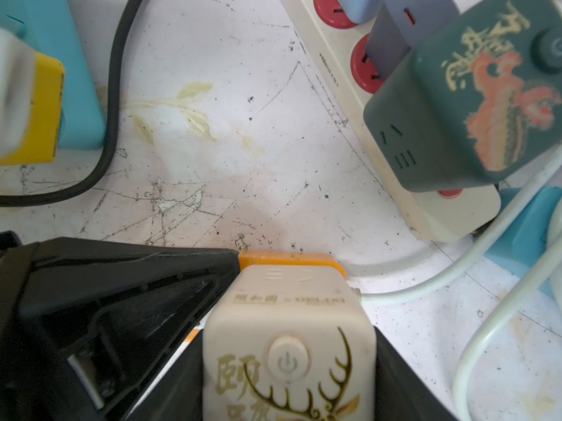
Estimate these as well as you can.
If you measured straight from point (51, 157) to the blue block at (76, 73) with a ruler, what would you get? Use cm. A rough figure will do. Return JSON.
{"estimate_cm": 6}

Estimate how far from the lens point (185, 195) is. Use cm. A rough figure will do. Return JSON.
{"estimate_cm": 18}

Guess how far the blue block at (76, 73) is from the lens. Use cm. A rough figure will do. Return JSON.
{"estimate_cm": 16}

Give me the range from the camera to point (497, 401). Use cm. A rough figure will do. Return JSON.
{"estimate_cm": 17}

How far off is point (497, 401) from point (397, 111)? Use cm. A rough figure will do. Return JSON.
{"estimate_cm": 21}

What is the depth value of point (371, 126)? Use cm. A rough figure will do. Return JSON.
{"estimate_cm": 13}

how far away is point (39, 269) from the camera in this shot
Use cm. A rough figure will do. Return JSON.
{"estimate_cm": 9}

